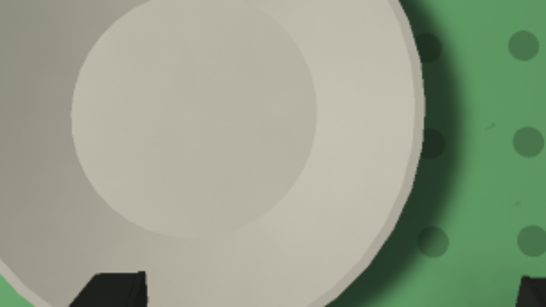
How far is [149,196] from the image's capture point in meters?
0.217

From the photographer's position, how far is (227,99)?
21.7cm

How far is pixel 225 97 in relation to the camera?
0.217 m

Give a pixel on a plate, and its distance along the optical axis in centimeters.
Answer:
(185, 108), 21.8 centimeters

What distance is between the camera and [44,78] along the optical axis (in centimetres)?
21.7

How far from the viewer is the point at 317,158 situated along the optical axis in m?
0.212

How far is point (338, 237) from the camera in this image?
198 mm

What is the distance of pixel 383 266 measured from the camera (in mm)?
213

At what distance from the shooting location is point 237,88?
0.710ft
